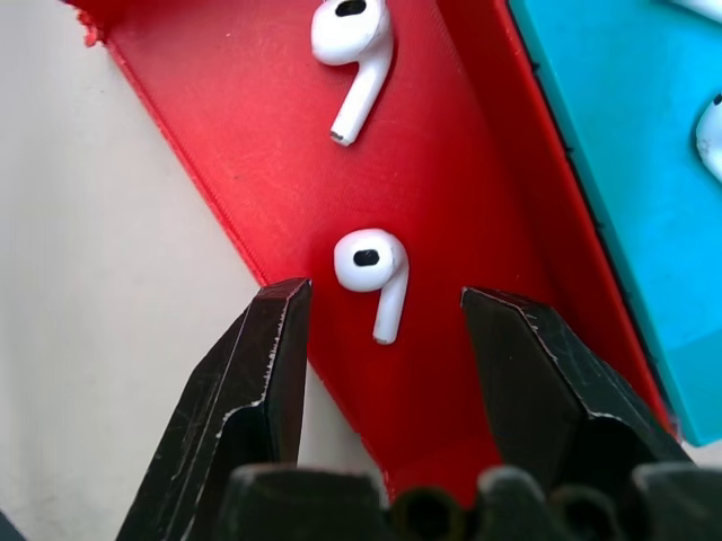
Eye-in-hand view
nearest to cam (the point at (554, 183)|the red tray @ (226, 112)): the point at (554, 183)
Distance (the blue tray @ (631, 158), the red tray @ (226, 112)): 9.1 centimetres
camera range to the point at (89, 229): 11.0 centimetres
